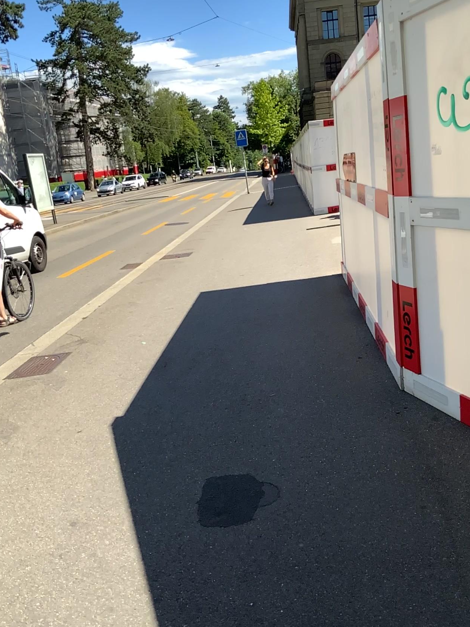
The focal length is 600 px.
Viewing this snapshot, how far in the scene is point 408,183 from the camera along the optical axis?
3.08 m

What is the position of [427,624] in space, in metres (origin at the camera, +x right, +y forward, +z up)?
(0.58, 1.81, -0.94)

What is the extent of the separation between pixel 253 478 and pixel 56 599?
3.20 feet

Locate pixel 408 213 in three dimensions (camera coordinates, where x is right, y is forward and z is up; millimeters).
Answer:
(927, 3172, 532)

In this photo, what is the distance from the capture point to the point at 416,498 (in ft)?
7.98

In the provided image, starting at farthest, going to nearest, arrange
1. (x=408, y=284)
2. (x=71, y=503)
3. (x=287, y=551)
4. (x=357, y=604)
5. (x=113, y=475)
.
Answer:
1. (x=408, y=284)
2. (x=113, y=475)
3. (x=71, y=503)
4. (x=287, y=551)
5. (x=357, y=604)

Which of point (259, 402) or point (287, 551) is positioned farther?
point (259, 402)

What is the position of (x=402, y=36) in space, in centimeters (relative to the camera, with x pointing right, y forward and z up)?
(83, 292, 137)

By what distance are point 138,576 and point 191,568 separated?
19cm

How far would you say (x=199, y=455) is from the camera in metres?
3.04

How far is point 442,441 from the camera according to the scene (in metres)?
2.85

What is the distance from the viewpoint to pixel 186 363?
4506mm

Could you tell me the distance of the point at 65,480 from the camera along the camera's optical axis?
118 inches

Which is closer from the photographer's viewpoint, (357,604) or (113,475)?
(357,604)

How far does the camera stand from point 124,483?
2.86 metres

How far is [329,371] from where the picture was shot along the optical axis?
399 centimetres

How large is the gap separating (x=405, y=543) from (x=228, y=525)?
691 mm

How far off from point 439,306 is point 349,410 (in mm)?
773

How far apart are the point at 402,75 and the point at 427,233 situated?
0.80m

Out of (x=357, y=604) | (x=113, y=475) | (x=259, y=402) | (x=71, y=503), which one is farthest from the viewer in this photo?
(x=259, y=402)

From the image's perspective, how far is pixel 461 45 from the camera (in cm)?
254

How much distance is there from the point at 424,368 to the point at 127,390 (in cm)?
234
